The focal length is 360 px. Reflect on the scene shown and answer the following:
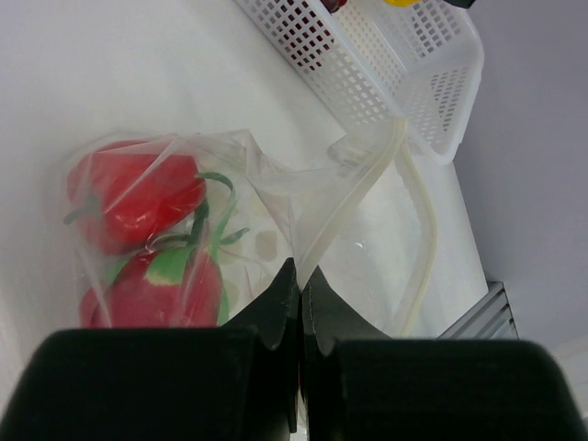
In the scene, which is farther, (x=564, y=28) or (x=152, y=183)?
(x=564, y=28)

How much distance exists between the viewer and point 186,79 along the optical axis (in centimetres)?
33.9

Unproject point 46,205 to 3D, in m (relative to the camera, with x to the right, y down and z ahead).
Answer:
(-0.183, -0.011, 0.258)

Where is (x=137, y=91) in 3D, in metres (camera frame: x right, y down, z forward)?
(-0.140, -0.113, 0.310)

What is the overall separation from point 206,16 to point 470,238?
1.727 feet

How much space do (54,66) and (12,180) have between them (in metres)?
0.095

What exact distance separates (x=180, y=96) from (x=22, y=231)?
172mm

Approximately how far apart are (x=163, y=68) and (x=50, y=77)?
3.64 inches

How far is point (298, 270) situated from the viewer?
0.430 ft

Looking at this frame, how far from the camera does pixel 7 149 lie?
249 millimetres

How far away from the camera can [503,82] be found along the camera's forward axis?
0.566m

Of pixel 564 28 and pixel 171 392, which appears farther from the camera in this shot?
pixel 564 28

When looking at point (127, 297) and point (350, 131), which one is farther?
point (350, 131)

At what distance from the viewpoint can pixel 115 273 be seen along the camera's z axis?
0.863 ft

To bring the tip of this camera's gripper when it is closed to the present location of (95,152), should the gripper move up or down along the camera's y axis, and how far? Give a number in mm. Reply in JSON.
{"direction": "up", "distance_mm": 74}

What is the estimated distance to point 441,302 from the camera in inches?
21.18

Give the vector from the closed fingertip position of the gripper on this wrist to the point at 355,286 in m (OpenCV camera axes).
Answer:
(0.068, 0.061, 0.291)

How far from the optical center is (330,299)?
10.1 cm

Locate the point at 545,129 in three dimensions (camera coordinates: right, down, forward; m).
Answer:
(0.377, -0.141, 0.543)

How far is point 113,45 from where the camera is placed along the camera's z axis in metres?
0.303

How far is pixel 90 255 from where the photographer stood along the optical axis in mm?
269

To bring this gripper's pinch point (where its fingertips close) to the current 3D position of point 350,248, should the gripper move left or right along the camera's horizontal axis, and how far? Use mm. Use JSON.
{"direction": "right", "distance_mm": 64}

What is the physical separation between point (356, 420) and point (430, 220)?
560 millimetres

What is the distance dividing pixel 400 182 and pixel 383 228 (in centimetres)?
8.9

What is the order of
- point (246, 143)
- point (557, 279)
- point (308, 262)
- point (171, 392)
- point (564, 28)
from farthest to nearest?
point (557, 279) → point (564, 28) → point (246, 143) → point (308, 262) → point (171, 392)

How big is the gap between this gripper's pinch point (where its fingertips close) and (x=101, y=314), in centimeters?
18.0

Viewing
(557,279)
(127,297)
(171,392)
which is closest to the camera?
(171,392)
